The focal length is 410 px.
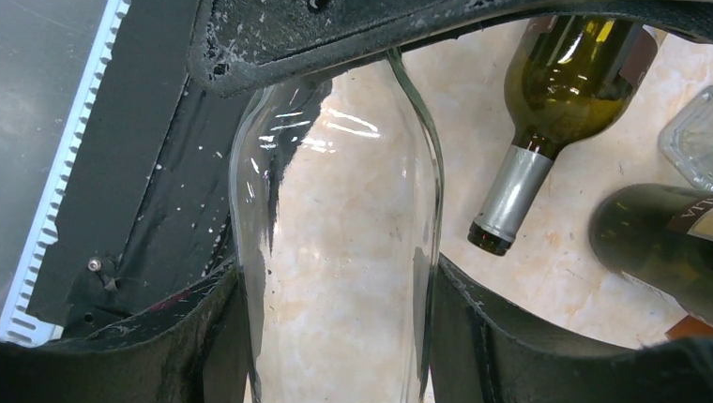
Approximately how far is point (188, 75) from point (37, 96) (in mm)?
105

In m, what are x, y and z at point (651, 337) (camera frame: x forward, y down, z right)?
(0.326, 0.110, 0.238)

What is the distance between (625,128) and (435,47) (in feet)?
0.502

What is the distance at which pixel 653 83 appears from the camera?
29.2 cm

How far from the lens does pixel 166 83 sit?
27.6 centimetres

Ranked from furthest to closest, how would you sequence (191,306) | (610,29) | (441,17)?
(610,29), (191,306), (441,17)

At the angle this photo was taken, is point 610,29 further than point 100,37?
No

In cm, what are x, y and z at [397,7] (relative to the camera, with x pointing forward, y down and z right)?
(6.8, -3.3, 0.7)

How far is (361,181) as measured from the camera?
0.094 metres

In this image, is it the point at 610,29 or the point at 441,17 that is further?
the point at 610,29

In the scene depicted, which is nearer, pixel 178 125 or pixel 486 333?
pixel 486 333

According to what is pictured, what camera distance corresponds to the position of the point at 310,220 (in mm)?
94

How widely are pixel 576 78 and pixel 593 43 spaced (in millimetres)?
19

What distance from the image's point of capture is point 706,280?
0.206m

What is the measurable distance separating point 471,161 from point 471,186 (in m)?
0.019

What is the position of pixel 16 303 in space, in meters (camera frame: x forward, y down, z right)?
(0.299, 0.076, -0.254)

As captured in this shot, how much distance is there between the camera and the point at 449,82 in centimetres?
28.7

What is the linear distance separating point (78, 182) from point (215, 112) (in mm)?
110

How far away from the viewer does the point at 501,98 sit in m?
0.290

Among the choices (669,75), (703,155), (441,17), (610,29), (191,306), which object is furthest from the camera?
(669,75)

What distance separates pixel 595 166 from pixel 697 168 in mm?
61

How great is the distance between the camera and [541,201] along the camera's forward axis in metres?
0.304

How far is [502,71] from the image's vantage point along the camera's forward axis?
11.28 inches
